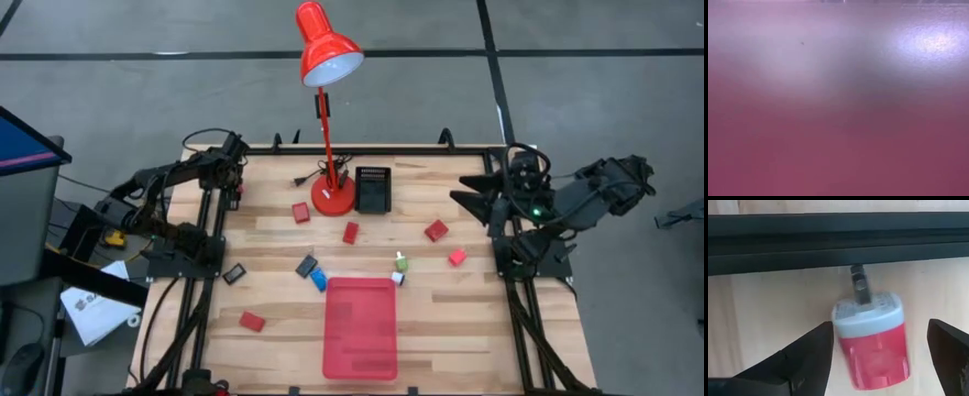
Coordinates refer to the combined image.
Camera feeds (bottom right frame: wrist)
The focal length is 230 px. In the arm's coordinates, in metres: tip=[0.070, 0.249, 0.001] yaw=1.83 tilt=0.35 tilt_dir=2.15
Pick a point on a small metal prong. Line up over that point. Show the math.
Small metal prong: pixel (861, 286)
Spot straight below the gripper: (883, 330)
Gap right in the picture ≈ -0.012 m
Gap up in the picture ≈ 0.023 m
Picture right, in the arm's axes = (cos(yaw), sin(yaw)) = (cos(1.83), sin(1.83)) = (-0.256, 0.967)
Picture up, in the arm's axes = (-sin(yaw), cos(yaw)) = (-0.967, -0.256)
Move = gap right × picture right + gap up × picture up = -0.012 × (-0.256, 0.967) + 0.023 × (-0.967, -0.256) = (-0.019, -0.017) m
New position = tip + move = (0.070, 0.249) + (-0.019, -0.017) = (0.051, 0.232) m
Length of the move = √((-0.019)² + (-0.017)²) = 0.025 m
Lined up to begin with (within 0.02 m)? 0.025 ≥ 0.02, so no
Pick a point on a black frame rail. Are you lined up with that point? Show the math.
Black frame rail: pixel (861, 235)
Spot straight below the gripper: (883, 330)
Gap right in the picture ≈ -0.011 m
Gap up in the picture ≈ 0.044 m
Picture right, in the arm's axes = (cos(yaw), sin(yaw)) = (cos(1.83), sin(1.83)) = (-0.256, 0.967)
Picture up, in the arm's axes = (-sin(yaw), cos(yaw)) = (-0.967, -0.256)
Move = gap right × picture right + gap up × picture up = -0.011 × (-0.256, 0.967) + 0.044 × (-0.967, -0.256) = (-0.040, -0.022) m
New position = tip + move = (0.070, 0.249) + (-0.040, -0.022) = (0.030, 0.227) m
Length of the move = √((-0.040)² + (-0.022)²) = 0.046 m
Lined up (within 0.02 m)? 0.046 ≥ 0.02, so no
